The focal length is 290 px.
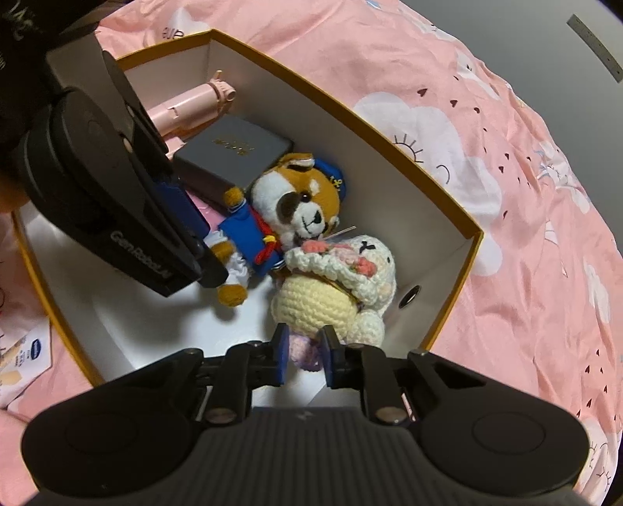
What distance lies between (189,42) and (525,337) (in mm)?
464

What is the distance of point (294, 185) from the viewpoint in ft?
0.630

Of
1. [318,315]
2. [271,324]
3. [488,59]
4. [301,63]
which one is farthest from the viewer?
[488,59]

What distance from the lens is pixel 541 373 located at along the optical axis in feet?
0.815

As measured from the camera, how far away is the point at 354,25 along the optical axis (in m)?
0.286

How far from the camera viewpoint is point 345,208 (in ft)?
0.783

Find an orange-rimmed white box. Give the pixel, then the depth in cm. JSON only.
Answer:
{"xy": [351, 113], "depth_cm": 17.8}

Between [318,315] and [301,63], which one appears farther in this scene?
[301,63]

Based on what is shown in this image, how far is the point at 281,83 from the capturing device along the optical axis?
0.644 feet

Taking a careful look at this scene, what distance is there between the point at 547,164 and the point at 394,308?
561mm

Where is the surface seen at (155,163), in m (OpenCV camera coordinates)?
(-0.087, -0.057, 0.145)

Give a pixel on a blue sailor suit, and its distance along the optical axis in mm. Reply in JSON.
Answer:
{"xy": [244, 232], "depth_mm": 189}

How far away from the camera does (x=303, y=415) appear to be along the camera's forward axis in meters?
0.056

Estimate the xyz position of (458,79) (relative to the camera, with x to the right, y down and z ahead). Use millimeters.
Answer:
(209, -252, 303)

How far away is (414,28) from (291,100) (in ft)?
1.775

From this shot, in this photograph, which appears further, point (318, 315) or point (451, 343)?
point (451, 343)

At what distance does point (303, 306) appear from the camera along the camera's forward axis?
16.4cm

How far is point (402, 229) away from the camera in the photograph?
21.0 cm

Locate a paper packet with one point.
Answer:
(20, 350)

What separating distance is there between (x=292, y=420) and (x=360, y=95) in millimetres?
343
